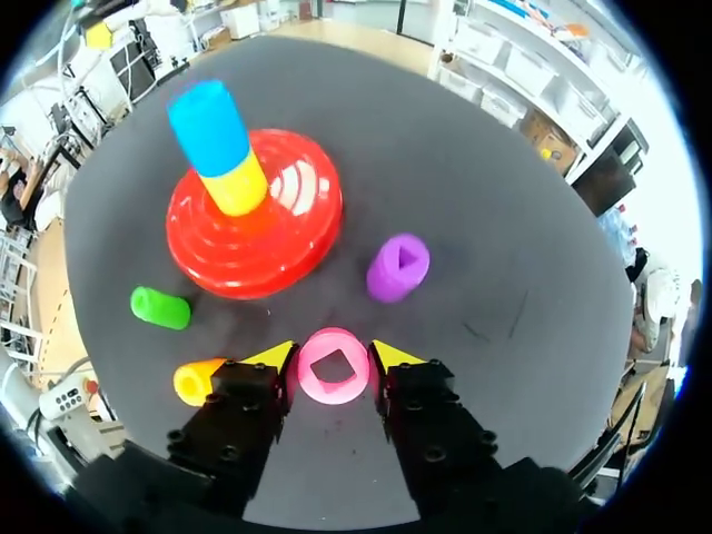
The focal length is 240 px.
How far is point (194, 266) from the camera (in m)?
0.16
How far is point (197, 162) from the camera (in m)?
0.12
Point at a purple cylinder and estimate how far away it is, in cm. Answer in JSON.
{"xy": [398, 267], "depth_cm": 13.4}
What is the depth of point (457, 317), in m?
0.18
